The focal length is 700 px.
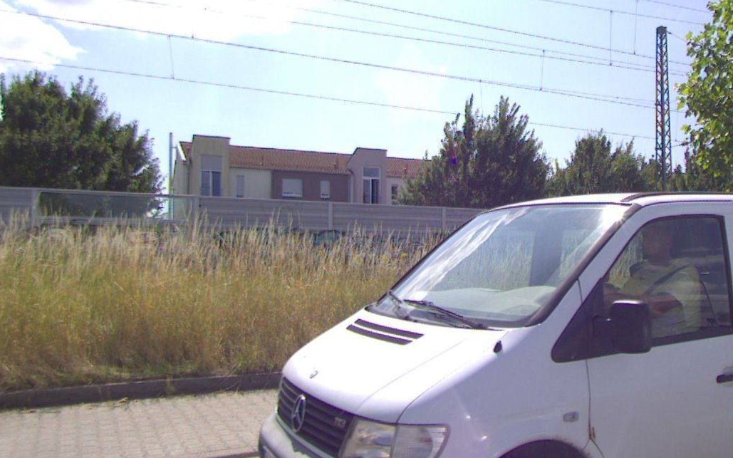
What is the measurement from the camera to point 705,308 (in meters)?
3.15

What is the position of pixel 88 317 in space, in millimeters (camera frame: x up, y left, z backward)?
(-926, 2952, -8074)

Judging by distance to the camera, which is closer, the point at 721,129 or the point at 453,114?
the point at 721,129

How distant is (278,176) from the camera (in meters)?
48.2

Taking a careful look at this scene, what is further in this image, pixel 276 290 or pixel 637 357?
pixel 276 290

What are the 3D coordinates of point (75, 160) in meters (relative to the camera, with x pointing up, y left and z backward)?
(2.46, 10.81, -28.41)

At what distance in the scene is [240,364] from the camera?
315 inches

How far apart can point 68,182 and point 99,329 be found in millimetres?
20916

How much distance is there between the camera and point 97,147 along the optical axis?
29.1 meters

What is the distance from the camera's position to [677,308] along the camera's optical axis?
3.13 m

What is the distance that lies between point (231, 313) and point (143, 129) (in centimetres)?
2388

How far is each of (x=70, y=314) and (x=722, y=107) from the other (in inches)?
466

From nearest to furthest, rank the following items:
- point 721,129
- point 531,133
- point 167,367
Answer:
point 167,367, point 721,129, point 531,133

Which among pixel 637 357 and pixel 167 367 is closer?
pixel 637 357

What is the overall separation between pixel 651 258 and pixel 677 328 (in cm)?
181

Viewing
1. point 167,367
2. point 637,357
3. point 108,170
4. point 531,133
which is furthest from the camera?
point 531,133

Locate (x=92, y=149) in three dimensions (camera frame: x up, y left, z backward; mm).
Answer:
(2925, 10356, -28828)

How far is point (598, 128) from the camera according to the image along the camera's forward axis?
3934cm

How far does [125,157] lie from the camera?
1167 inches

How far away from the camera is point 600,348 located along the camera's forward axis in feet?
9.96

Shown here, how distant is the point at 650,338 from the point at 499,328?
82 centimetres

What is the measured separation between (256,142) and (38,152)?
28.9m

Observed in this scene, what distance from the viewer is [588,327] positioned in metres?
3.19
